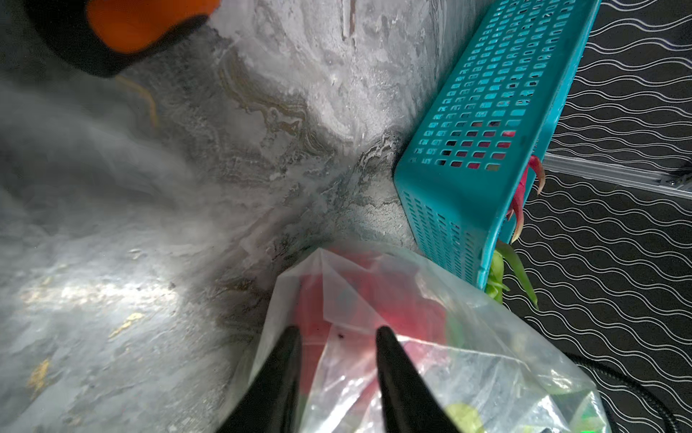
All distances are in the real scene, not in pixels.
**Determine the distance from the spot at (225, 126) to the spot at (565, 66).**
24.5 centimeters.

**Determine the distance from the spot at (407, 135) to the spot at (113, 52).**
22.2 centimeters.

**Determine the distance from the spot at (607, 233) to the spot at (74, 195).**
102.3 centimeters.

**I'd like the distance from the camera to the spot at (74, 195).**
8.2 centimeters.

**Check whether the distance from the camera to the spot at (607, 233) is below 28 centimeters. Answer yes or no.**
No.

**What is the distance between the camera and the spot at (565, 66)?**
18.4 centimeters.

